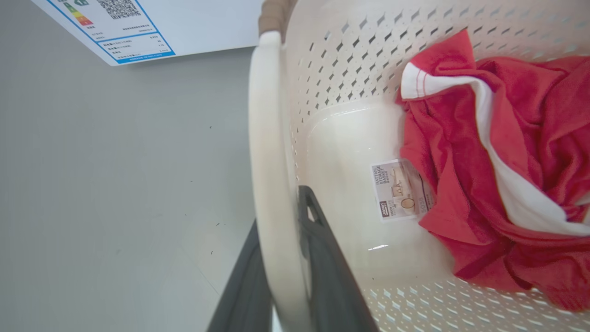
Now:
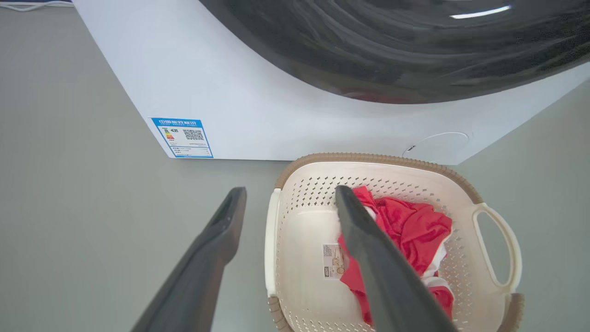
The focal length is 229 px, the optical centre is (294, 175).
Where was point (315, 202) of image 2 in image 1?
[350, 93]
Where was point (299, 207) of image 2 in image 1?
[322, 109]
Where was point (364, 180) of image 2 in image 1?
[465, 16]
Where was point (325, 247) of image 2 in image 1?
[377, 169]
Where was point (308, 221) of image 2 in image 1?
[341, 128]
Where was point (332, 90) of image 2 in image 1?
out of view
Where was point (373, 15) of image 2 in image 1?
out of view
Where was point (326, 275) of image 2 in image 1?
[384, 214]
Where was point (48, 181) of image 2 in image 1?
out of view
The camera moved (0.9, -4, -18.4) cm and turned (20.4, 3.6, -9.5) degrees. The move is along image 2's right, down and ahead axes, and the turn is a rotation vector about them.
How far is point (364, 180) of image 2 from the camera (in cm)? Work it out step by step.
Match in image 1: (465, 16)
Lens distortion: too large to triangulate
Depth by eye ≈ 37.5 cm
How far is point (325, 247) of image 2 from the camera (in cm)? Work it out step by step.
Match in image 1: (377, 169)
Lens distortion: small
With the camera's turn undone = (377, 169) rotated by (-20.4, -3.6, 9.5) degrees = (359, 266)
Disparity in x = 359 - 325 = 34 px
Pixels from centre = 359 - 294 = 65 px
Depth = (focal length × move right - pixels from centre × move ahead) / disparity = (229 × 0.9 - 65 × (-18.4)) / 34 = (206.1 - (-1196)) / 34 = 1402.1 / 34 = 41.2 cm
